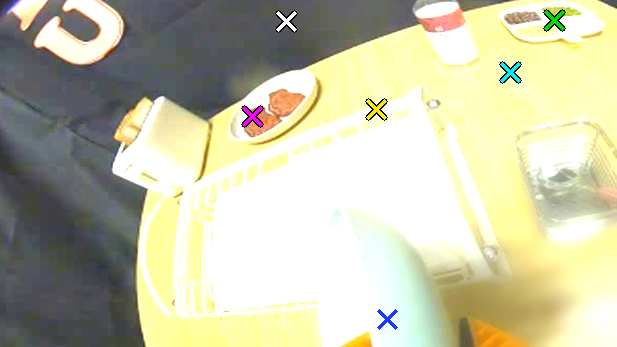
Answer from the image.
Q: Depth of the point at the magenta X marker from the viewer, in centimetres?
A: 66.2cm, roughly.
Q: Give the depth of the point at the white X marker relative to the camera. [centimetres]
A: Roughly 65.2cm.
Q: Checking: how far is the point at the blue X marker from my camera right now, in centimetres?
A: Around 9.2cm.
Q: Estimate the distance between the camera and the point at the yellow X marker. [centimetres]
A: Close to 40.0cm.
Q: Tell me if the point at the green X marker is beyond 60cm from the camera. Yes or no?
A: no
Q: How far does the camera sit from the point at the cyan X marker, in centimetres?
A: The camera is 39.8cm from the point at the cyan X marker.
